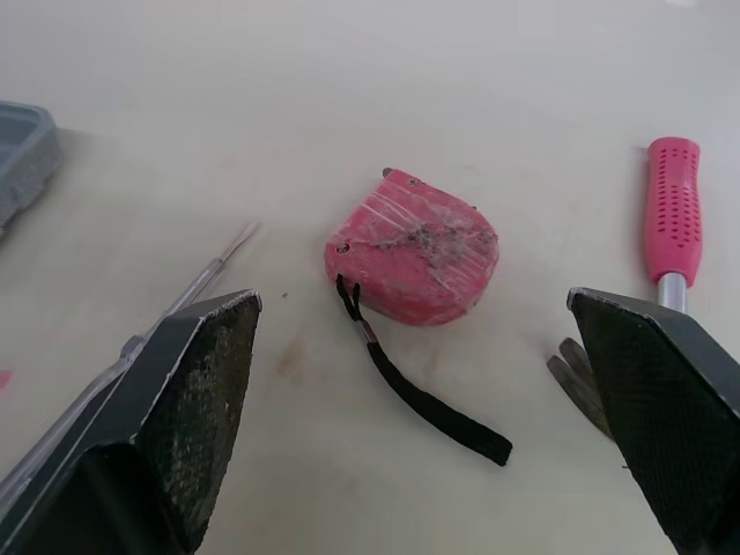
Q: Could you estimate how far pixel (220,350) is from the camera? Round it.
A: The depth is 8 cm.
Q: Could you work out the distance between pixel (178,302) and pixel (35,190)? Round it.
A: About 9 cm apart.
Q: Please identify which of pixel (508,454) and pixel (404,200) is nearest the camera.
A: I'd say pixel (508,454).
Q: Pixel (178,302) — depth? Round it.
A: It's about 16 cm away.
